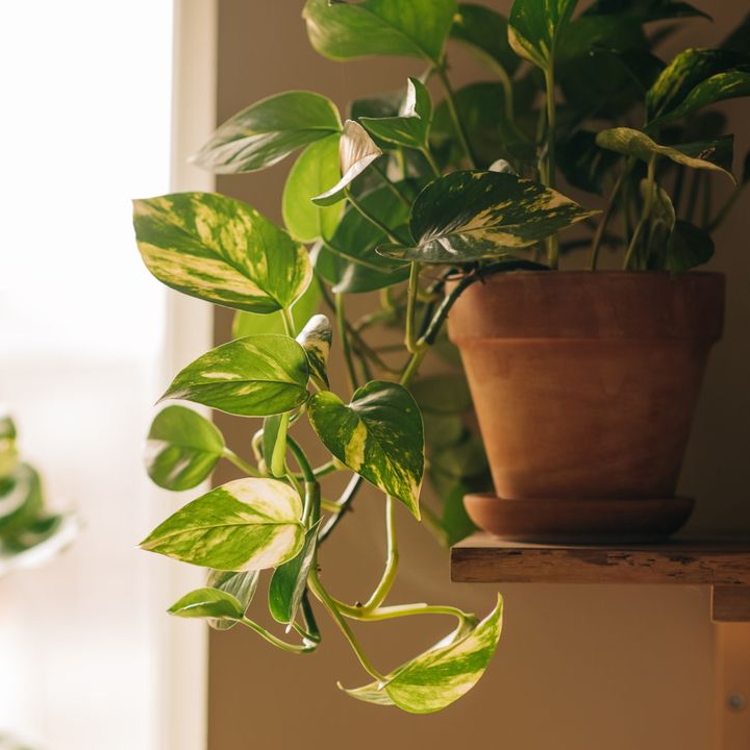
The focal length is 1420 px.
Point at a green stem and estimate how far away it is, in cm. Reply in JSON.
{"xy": [547, 153], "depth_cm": 79.0}
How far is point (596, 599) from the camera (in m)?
0.91
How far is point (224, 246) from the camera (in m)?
0.71
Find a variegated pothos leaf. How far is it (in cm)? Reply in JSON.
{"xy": [483, 218], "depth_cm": 67.9}
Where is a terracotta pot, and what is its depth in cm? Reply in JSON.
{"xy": [585, 397], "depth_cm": 77.2}
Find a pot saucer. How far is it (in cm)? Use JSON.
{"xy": [580, 517], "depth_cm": 77.6}
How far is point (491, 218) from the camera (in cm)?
67.8
